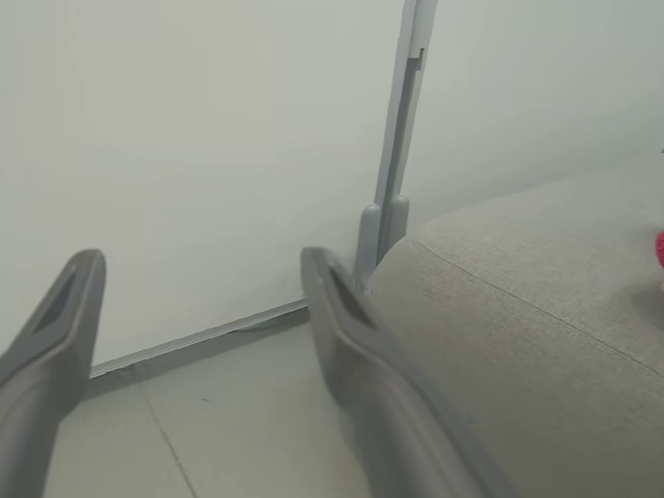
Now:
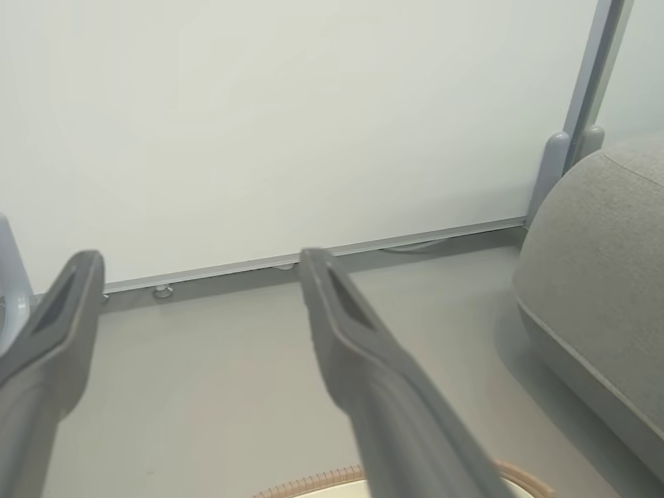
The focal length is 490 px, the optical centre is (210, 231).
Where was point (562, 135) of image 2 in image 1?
[374, 206]
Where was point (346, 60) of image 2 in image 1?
[161, 148]
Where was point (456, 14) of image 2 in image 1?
[269, 98]
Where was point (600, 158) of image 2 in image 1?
[413, 243]
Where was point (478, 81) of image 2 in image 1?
[296, 162]
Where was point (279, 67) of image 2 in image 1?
[86, 158]
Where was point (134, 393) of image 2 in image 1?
out of view
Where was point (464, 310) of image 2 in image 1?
[309, 392]
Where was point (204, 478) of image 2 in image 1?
out of view
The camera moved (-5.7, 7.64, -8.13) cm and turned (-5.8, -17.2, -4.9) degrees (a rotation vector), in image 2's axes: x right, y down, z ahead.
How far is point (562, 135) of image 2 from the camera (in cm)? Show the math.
Match in image 1: (374, 206)
Lens distortion: too large to triangulate
Depth by eye ≈ 84.3 cm
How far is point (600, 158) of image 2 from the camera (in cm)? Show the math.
Match in image 1: (413, 243)
Lens distortion: too large to triangulate
Depth by eye ≈ 56.0 cm
